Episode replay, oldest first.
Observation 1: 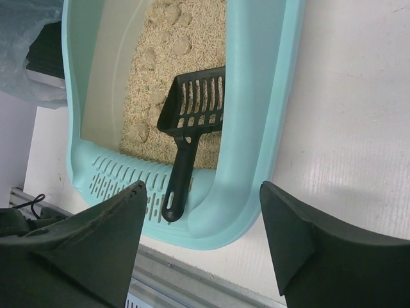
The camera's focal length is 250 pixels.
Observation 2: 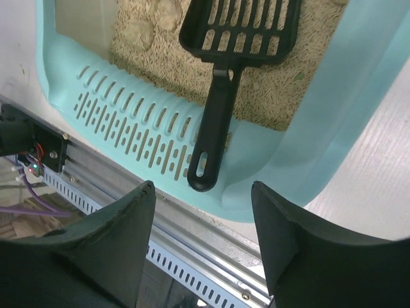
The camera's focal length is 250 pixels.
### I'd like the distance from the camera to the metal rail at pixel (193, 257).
355 mm

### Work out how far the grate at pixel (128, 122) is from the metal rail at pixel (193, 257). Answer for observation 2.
221 mm

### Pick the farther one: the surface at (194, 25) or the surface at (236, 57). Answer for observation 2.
The surface at (194, 25)

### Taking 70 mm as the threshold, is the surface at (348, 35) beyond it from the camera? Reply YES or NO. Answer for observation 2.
YES

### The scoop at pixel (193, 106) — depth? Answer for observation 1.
362 mm

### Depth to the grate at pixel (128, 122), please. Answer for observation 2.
232 mm

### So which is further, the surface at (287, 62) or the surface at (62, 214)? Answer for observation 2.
The surface at (62, 214)

